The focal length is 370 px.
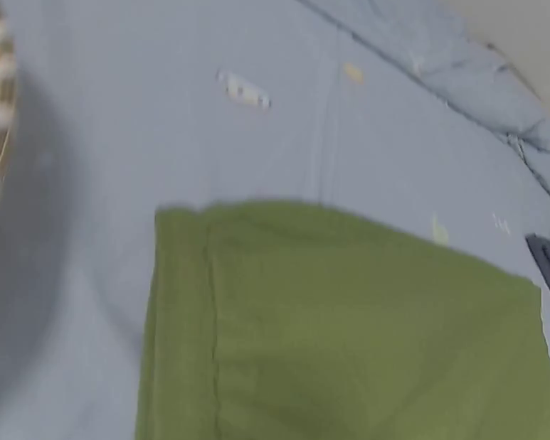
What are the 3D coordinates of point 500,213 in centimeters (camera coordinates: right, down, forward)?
(34.0, -2.2, 50.2)

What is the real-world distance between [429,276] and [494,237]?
23.8cm

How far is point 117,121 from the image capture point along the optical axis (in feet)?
0.789

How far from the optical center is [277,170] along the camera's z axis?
0.291 metres

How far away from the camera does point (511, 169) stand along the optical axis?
64.6cm

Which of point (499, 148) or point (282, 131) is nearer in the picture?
point (282, 131)

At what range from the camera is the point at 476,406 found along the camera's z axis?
23.6cm

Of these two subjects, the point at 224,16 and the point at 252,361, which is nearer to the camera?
the point at 252,361

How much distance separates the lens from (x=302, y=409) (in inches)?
6.61

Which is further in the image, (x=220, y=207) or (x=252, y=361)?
(x=220, y=207)

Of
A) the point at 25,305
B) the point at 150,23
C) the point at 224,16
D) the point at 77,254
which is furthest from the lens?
the point at 224,16

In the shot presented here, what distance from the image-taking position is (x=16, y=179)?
0.618ft

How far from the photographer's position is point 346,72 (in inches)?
17.50

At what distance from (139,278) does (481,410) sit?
26.7cm

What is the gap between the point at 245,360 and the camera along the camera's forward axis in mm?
170

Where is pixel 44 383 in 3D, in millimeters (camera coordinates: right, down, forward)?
(-108, 67, 146)

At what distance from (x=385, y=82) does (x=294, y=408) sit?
0.454m

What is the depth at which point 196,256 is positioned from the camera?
196 millimetres

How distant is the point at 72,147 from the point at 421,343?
0.259m

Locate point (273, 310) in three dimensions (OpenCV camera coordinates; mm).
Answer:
(-1, 47, 190)

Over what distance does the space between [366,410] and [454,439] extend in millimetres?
92

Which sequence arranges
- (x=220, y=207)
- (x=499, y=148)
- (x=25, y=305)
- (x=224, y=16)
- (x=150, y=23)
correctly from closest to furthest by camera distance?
(x=25, y=305) → (x=220, y=207) → (x=150, y=23) → (x=224, y=16) → (x=499, y=148)

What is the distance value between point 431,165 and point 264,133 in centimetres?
24.2
